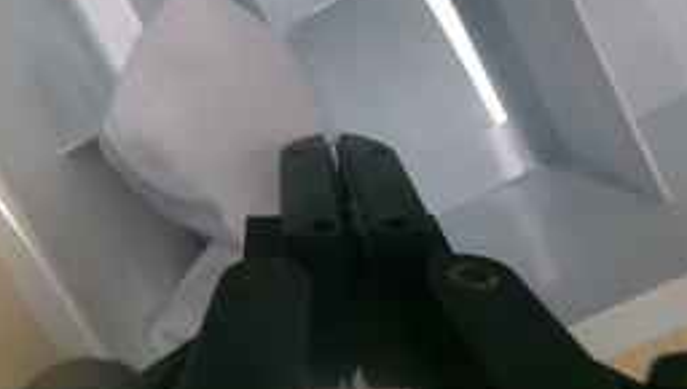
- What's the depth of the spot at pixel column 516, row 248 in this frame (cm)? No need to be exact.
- 15 centimeters
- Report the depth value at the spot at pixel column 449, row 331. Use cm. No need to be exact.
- 7 centimeters
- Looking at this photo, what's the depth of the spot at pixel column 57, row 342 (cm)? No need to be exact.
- 11 centimeters
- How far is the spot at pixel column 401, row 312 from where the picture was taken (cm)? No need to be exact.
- 8 centimeters
